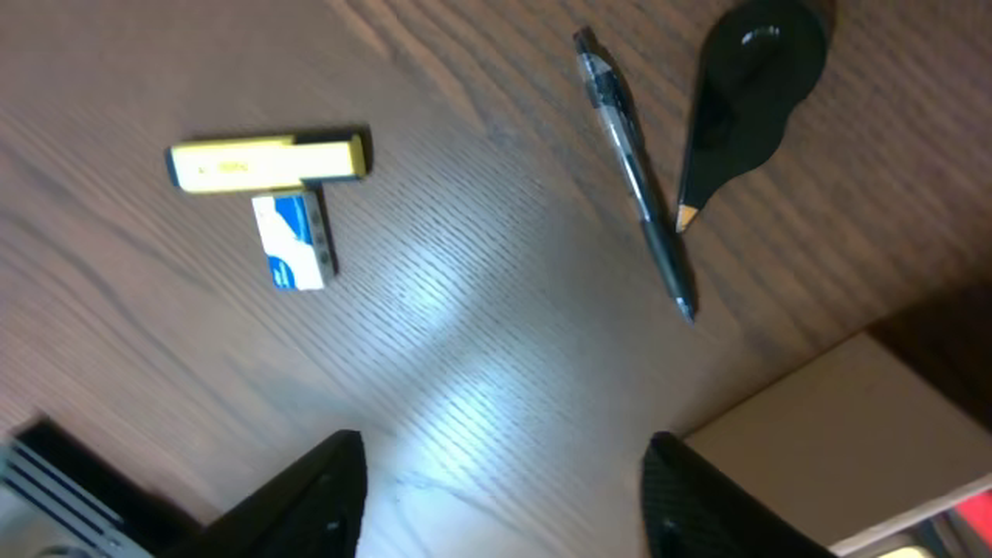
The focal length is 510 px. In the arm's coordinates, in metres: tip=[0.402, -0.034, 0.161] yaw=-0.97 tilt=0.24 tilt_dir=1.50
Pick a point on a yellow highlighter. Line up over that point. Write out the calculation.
Yellow highlighter: at (298, 161)
Spot straight below the gripper: (562, 246)
Gap right in the image ≈ -0.135 m
Gap up in the image ≈ 0.039 m
Image right, in the arm's axes = (cos(yaw), sin(yaw)) = (cos(-0.97), sin(-0.97)) = (0.565, -0.825)
Image up, in the arm's axes = (-sin(yaw), cos(yaw)) = (0.825, 0.565)
Move = gap right × image right + gap up × image up = -0.135 × (0.565, -0.825) + 0.039 × (0.825, 0.565) = (-0.044, 0.133) m
Target = tip + move = (0.402, -0.034) + (-0.044, 0.133) = (0.358, 0.099) m
Distance to move = √((-0.044)² + 0.133²) = 0.140 m
Already lined up (within 0.02 m)? 0.140 ≥ 0.02, so no
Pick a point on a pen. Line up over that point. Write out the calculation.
Pen: at (605, 87)
Spot straight below the gripper: (562, 246)
Gap right in the image ≈ 0.015 m
Gap up in the image ≈ 0.076 m
Image right, in the arm's axes = (cos(yaw), sin(yaw)) = (cos(-0.97), sin(-0.97)) = (0.565, -0.825)
Image up, in the arm's axes = (-sin(yaw), cos(yaw)) = (0.825, 0.565)
Move = gap right × image right + gap up × image up = 0.015 × (0.565, -0.825) + 0.076 × (0.825, 0.565) = (0.071, 0.031) m
Target = tip + move = (0.402, -0.034) + (0.071, 0.031) = (0.473, -0.003) m
Distance to move = √(0.071² + 0.031²) = 0.077 m
Already lined up (within 0.02 m)? 0.077 ≥ 0.02, so no
